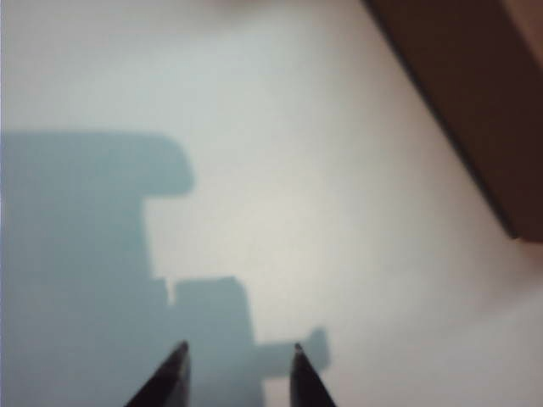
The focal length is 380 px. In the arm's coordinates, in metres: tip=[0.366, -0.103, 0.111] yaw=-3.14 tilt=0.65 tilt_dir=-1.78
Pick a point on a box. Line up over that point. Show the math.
Box: at (476, 103)
Going straight down, the gripper lands at: (229, 309)
Offset right in the image ≈ 0.099 m
Offset up in the image ≈ 0.092 m
Image right, in the arm's axes = (cos(yaw), sin(yaw)) = (cos(-3.14), sin(-3.14)) = (-1.000, -0.002)
Image up, in the arm's axes = (-sin(yaw), cos(yaw)) = (0.002, -1.000)
Move = offset right × image right + offset up × image up = 0.099 × (-1.000, -0.002) + 0.092 × (0.002, -1.000) = (-0.099, -0.092) m
New position = tip + move = (0.366, -0.103) + (-0.099, -0.092) = (0.267, -0.195) m
Length of the move = √((-0.099)² + (-0.092)²) = 0.135 m
Lined up before the move (within 0.02 m)? 0.135 ≥ 0.02, so no
